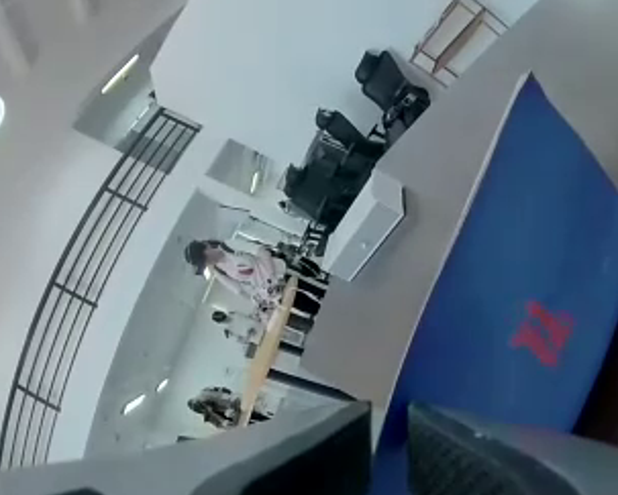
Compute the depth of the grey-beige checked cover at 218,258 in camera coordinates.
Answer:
I can't find the grey-beige checked cover in this picture.
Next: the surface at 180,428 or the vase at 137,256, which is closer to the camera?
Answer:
I don't see the vase anywhere in the frame.
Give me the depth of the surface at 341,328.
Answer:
approximately 708 millimeters
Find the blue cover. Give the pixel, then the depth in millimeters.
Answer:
533,292, 112 millimeters
